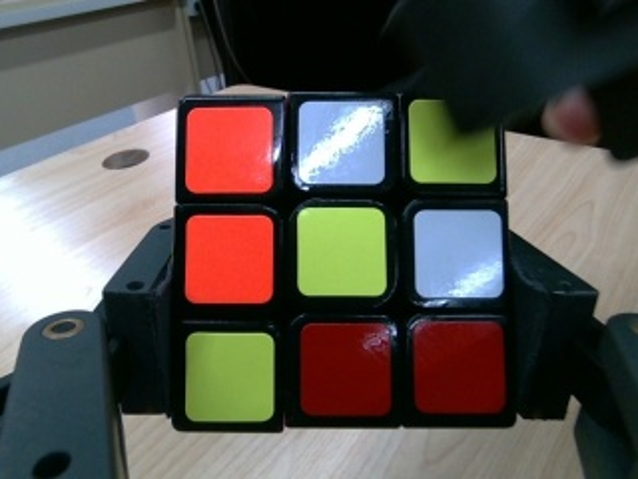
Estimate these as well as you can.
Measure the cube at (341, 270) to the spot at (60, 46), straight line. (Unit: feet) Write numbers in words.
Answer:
Six feet.
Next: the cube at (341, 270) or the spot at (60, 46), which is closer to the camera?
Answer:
The cube at (341, 270).
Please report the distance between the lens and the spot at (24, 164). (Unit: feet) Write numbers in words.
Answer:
Five feet.
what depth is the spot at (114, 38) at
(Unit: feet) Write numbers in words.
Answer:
Five feet.
